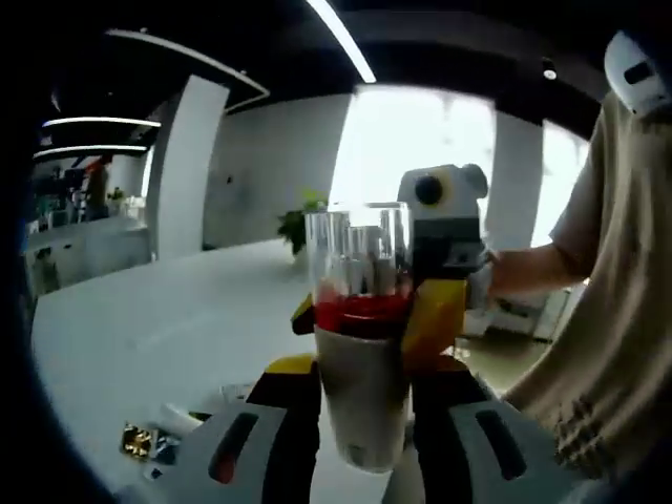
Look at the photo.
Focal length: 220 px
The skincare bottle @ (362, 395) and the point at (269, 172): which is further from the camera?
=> The point at (269, 172).
